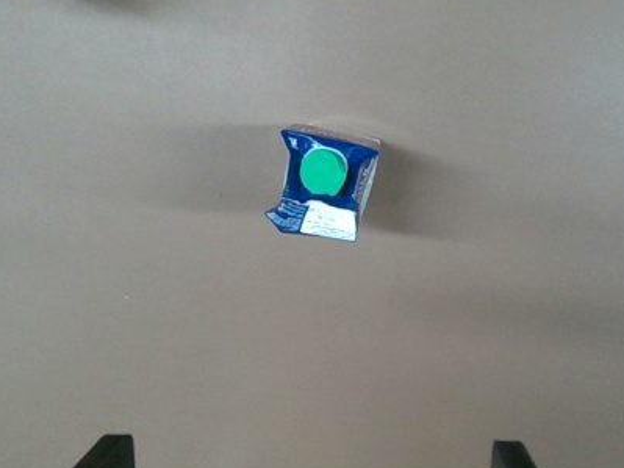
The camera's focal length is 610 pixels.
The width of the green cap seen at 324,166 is 0.03 m.
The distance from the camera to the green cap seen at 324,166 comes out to 0.42 m.
